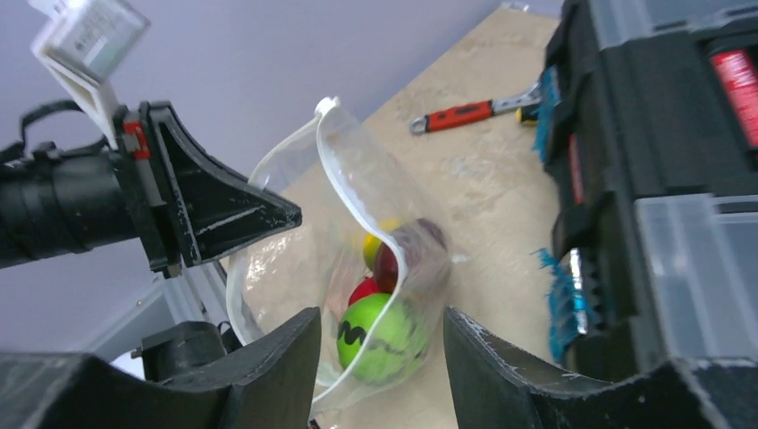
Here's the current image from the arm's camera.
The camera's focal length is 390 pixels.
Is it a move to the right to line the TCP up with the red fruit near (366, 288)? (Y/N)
N
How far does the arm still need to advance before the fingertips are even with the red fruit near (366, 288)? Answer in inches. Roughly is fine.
It's 6 in.
